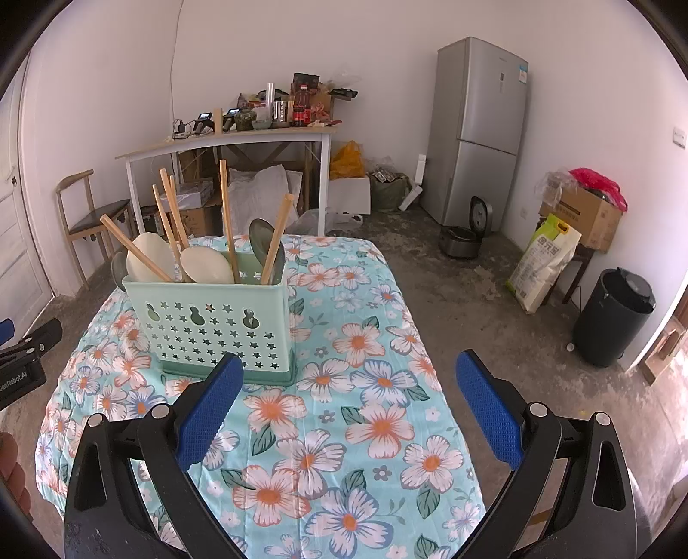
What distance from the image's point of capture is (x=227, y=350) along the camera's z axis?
254 mm

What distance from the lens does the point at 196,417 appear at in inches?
2.53

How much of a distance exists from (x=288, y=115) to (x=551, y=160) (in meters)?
1.80

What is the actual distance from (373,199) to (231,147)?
4.061ft

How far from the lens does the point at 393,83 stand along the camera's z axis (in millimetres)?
1749

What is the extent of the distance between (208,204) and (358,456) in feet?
5.00

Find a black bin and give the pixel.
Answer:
(615, 318)

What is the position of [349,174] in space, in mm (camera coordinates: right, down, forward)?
(-15, -812, 1882)

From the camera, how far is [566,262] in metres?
1.01

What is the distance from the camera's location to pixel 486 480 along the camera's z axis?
54.4 cm

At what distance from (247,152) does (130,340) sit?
78.55 inches

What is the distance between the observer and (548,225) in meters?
1.12

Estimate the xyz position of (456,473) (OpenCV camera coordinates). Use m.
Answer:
(0.106, 0.193, 0.200)

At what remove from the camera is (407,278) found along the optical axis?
137.6 cm

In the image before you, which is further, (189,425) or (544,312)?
(544,312)

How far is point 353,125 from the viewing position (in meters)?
1.95

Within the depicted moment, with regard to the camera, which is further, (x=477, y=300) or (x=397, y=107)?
(x=397, y=107)

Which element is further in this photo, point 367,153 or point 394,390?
point 367,153
